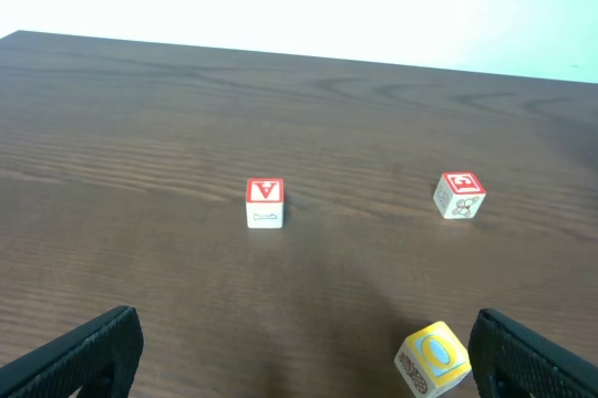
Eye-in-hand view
direction to move the block near (431, 359) to reach the cube near (264, 189), left or right: left
Pushing the cube near (264, 189) to the block near (431, 359) moves it, in depth from the camera, closer
Sliding the cube near (264, 189) over to the block near (431, 359) would move it in the image in this vertical direction: down.
